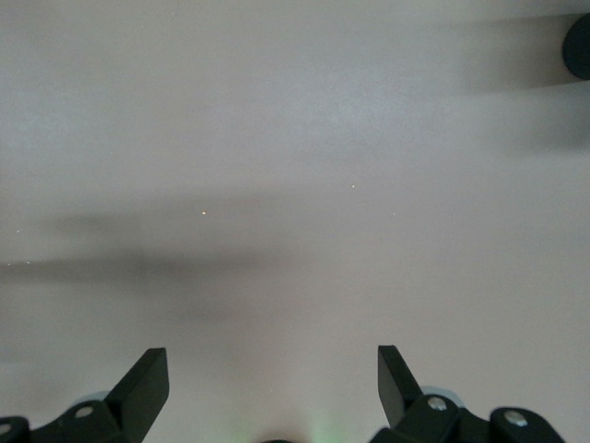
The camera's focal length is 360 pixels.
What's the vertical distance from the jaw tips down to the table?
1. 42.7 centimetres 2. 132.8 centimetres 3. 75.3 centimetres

1

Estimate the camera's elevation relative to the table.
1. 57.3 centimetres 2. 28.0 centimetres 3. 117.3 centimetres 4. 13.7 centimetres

1

